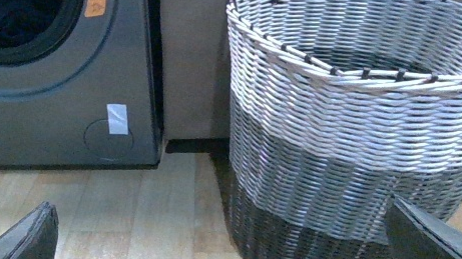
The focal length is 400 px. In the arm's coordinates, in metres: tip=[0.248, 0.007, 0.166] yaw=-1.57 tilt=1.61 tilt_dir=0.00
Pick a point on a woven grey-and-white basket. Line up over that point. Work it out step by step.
Woven grey-and-white basket: at (359, 146)
Spot straight below the gripper: below the image
Gap right in the image: about 0.196 m
Gap up in the image: about 0.319 m
Image right, in the arm's axes = (cos(yaw), sin(yaw)) = (cos(-1.57), sin(-1.57)) = (0.001, -1.000)
Image up, in the arm's axes = (-sin(yaw), cos(yaw)) = (1.000, 0.001)
Move = gap right * image right + gap up * image up = 0.196 * (0.001, -1.000) + 0.319 * (1.000, 0.001) = (0.319, -0.196) m
Target = tip + move = (0.248, 0.007) + (0.319, -0.196) = (0.567, -0.189) m
Length of the move = sqrt(0.319^2 + (-0.196)^2) = 0.374 m
Lined up before the move (within 0.02 m)? 0.374 >= 0.02, so no
